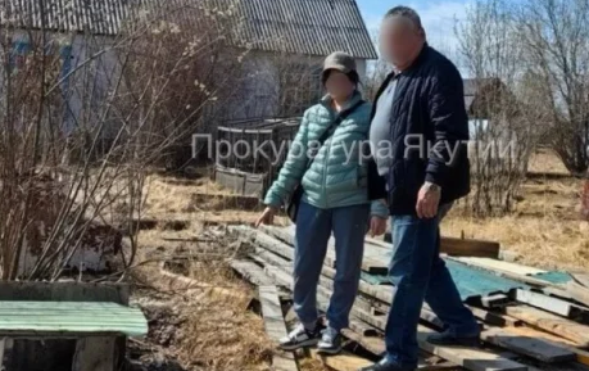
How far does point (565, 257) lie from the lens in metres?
10.1

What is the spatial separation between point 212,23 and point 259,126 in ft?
34.0

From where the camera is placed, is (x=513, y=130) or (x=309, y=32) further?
(x=309, y=32)

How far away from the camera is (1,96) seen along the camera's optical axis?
15.4 ft

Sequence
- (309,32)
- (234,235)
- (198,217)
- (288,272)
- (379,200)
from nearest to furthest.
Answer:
(379,200), (288,272), (234,235), (198,217), (309,32)

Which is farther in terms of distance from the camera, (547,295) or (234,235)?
(234,235)

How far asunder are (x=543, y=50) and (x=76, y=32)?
2011 centimetres

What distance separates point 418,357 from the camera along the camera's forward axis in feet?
14.3

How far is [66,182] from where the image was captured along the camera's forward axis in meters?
5.22

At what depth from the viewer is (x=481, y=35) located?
14817 mm

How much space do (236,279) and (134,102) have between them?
2474 millimetres

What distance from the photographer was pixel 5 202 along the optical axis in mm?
4775

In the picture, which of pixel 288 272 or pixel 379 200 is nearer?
pixel 379 200

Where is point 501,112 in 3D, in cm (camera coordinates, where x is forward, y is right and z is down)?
(1441, 381, -134)

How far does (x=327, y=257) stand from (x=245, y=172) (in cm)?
938

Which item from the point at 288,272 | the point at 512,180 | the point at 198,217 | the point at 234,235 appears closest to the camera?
the point at 288,272

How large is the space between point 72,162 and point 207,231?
15.2ft

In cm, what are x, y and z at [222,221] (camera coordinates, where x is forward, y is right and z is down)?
(1175, -104, 52)

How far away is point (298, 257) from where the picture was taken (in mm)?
4746

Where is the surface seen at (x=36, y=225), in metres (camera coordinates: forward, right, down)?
(5.24, -1.64, 0.25)

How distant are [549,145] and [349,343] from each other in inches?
803

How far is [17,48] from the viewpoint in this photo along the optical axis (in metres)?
4.69

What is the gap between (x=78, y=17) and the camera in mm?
5101
